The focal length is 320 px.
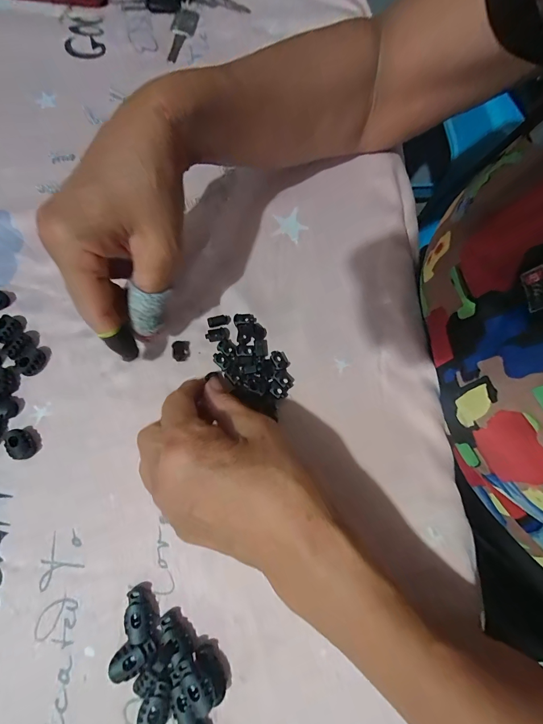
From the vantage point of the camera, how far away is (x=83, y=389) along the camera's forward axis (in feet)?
0.774

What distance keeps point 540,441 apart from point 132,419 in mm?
252

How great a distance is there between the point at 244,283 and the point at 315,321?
67 mm

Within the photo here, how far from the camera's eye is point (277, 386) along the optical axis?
0.245 metres

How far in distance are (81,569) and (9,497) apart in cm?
7.1

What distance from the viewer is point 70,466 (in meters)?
0.216

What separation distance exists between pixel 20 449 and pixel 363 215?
0.334 meters

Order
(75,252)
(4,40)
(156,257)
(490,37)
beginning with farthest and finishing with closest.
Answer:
(4,40) → (490,37) → (156,257) → (75,252)

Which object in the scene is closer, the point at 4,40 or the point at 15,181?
the point at 15,181

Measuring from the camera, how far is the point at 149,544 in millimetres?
204

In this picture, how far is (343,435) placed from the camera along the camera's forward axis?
0.244 m

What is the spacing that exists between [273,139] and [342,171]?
3.83 inches

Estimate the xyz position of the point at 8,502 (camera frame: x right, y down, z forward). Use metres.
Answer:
(-0.182, 0.098, 0.203)

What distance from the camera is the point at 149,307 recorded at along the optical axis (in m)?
0.207

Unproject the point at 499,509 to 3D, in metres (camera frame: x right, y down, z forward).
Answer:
(0.165, 0.110, 0.242)

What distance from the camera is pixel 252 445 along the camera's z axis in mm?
168

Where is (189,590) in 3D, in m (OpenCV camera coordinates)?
(-0.055, 0.151, 0.198)

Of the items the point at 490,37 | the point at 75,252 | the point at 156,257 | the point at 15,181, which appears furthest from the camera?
the point at 15,181

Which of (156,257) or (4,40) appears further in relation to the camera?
(4,40)

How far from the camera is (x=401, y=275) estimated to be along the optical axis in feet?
0.931

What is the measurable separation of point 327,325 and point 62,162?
0.932ft

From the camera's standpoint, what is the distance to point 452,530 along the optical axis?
0.225 metres

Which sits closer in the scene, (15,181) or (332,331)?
(332,331)
